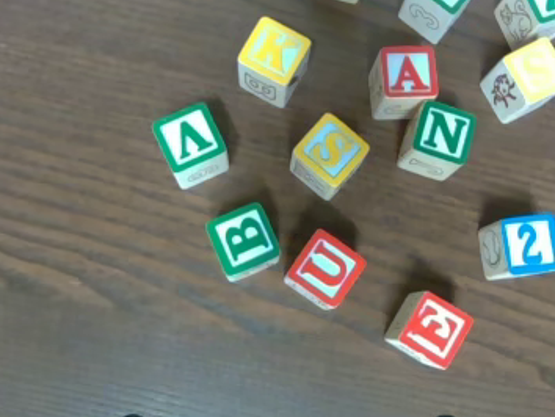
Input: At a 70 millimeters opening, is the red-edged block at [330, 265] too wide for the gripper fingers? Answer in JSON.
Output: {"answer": false}
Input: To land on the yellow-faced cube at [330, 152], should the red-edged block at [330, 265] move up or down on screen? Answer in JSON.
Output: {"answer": "up"}
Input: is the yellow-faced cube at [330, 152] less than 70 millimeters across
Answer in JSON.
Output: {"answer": true}
